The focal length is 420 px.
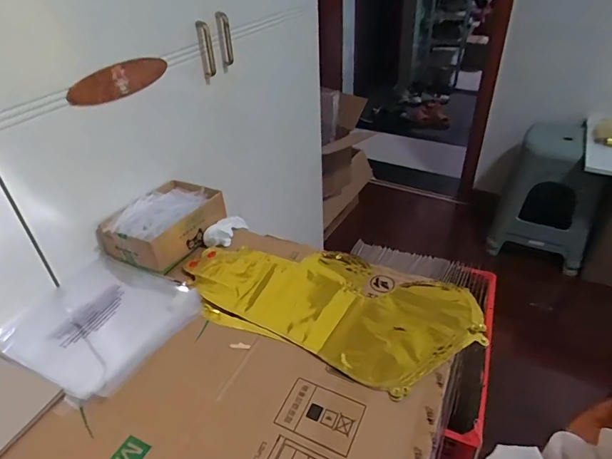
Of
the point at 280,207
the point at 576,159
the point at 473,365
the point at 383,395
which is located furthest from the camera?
the point at 576,159

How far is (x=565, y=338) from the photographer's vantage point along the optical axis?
6.743 feet

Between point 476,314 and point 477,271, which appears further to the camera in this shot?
point 477,271

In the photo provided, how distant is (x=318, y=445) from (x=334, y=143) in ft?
5.03

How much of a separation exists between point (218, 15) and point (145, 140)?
0.74 meters

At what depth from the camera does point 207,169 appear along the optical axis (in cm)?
150.5

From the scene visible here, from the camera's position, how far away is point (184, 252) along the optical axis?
0.72 metres

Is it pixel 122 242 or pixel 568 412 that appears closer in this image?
pixel 122 242

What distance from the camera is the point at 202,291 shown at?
0.65m

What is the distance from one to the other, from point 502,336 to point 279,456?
6.441 feet

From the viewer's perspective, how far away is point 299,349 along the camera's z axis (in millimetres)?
562

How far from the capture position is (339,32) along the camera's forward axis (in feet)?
8.01

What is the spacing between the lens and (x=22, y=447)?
1.507 ft

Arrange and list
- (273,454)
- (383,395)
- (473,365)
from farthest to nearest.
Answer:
(473,365) > (383,395) > (273,454)

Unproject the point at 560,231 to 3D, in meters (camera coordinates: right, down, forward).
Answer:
(1.190, 0.012, 1.943)

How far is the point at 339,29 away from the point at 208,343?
2.23 meters

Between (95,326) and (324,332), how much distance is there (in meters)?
0.35

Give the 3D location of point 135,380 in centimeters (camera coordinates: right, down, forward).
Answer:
(-21.5, 19.0, 52.2)

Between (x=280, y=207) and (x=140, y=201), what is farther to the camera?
(x=280, y=207)

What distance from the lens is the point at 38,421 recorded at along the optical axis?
482 millimetres

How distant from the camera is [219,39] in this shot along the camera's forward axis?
2.886ft

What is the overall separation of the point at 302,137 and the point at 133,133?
1.901ft

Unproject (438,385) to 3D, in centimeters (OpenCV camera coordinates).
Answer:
(16.6, 19.6, 52.0)
